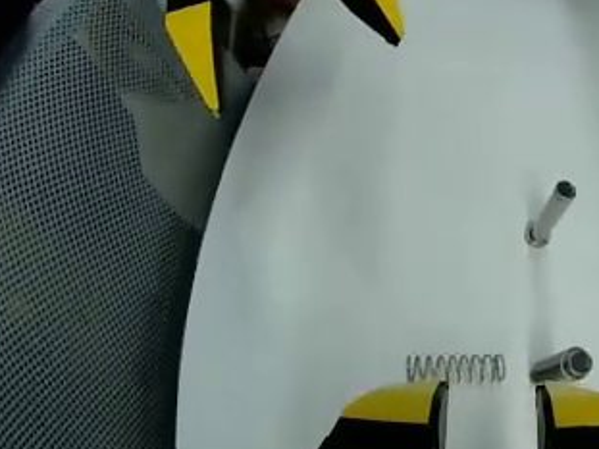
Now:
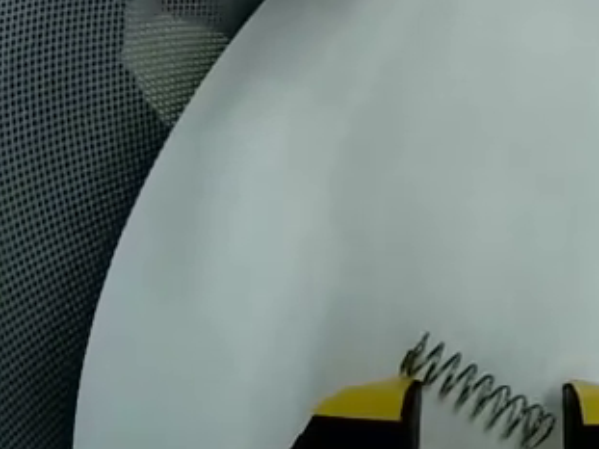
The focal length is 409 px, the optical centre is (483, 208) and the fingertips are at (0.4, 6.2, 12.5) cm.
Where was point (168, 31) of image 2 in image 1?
[181, 132]
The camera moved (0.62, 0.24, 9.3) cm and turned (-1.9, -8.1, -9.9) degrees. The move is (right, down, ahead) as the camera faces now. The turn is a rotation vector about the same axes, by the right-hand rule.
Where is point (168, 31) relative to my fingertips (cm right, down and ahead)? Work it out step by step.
In image 1: (181, 132)
Lens distortion: too large to triangulate
Depth by eye ≈ 15.7 cm
Right of the camera ≈ -17.2 cm
Down from the camera ≈ -9.6 cm
From the fingertips = (right, down, depth) − fingertips = (-17.2, -9.6, 15.7) − (0.4, 6.2, 12.5) = (-17.6, -15.8, 3.2) cm
Is that point where the fingertips would close? no
